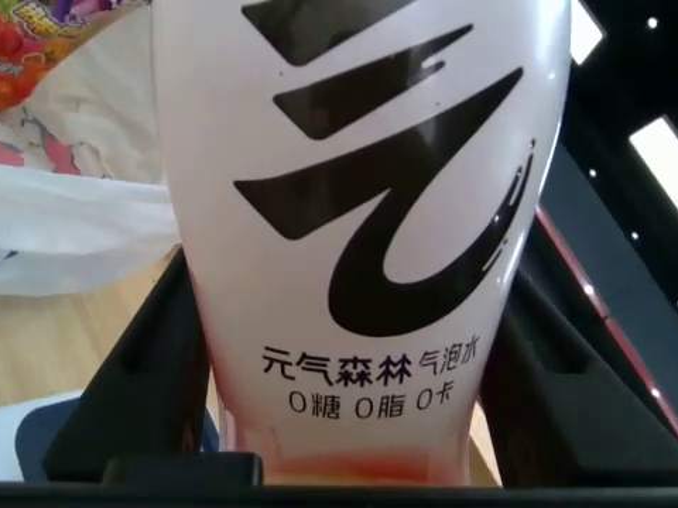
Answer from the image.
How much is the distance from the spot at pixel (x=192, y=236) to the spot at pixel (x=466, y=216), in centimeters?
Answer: 4.1 cm
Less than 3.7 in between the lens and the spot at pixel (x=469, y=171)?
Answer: yes
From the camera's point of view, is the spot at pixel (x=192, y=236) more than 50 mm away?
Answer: yes
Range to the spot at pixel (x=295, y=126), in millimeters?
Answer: 57 mm
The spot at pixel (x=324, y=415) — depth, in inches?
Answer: 3.1 in
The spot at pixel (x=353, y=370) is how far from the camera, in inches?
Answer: 2.9 in
